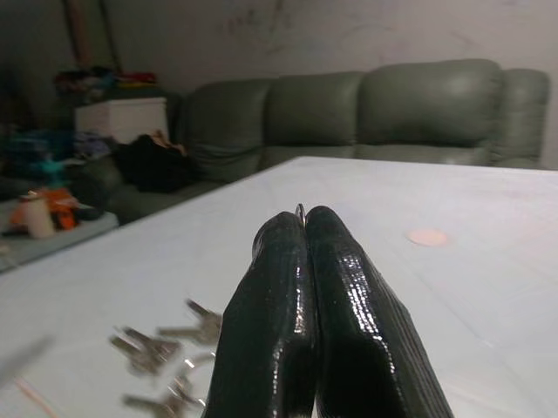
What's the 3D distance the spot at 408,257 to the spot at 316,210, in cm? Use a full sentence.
Measured in 3D, the distance from the spot at 408,257 to the spot at 316,210 is 30.9 cm.
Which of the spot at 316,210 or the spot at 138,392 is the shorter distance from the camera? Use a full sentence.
Out of the spot at 316,210 and the spot at 138,392, closest to the camera is the spot at 316,210.
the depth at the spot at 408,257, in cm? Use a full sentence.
The spot at 408,257 is at a depth of 37.2 cm.
